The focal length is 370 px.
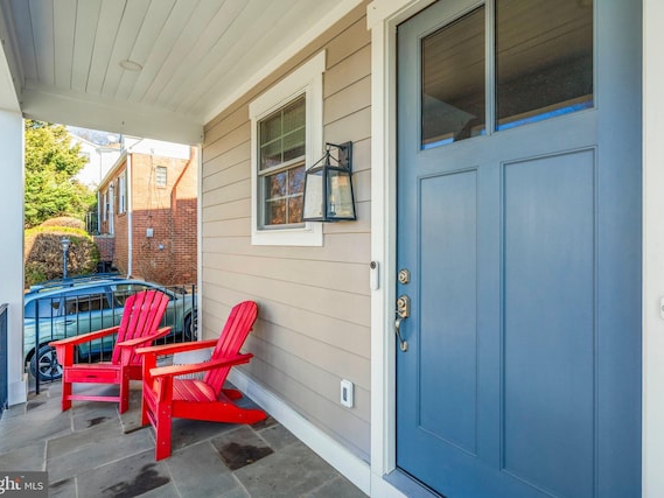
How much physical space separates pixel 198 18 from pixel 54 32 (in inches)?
39.5

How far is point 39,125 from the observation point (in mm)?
14630

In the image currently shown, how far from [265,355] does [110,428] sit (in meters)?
1.16

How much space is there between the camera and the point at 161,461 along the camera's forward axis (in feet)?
7.33

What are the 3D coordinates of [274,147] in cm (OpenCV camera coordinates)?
(-45, -80, 292)

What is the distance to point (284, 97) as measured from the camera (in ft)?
8.89

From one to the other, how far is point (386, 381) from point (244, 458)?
1.07 m

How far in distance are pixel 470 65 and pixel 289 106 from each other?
4.89ft

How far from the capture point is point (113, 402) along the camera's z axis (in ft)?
10.2

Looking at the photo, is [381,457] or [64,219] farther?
[64,219]

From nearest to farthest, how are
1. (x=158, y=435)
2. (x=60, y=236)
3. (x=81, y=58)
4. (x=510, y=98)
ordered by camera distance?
(x=510, y=98), (x=158, y=435), (x=81, y=58), (x=60, y=236)

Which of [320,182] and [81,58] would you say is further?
[81,58]

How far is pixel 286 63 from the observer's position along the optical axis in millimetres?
2699

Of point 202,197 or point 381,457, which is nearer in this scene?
point 381,457

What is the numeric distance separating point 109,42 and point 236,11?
1016 millimetres

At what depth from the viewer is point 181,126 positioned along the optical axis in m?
3.90

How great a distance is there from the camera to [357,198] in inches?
80.0

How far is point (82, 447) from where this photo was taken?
2.41 m

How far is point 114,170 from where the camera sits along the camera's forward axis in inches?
487

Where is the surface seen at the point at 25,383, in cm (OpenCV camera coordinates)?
(-256, 112, 315)

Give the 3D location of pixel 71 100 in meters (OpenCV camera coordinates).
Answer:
(-2.33, -1.33, 3.37)

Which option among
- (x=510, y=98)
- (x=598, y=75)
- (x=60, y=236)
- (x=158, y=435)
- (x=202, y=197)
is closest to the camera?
(x=598, y=75)

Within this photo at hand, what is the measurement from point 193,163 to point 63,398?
919 centimetres
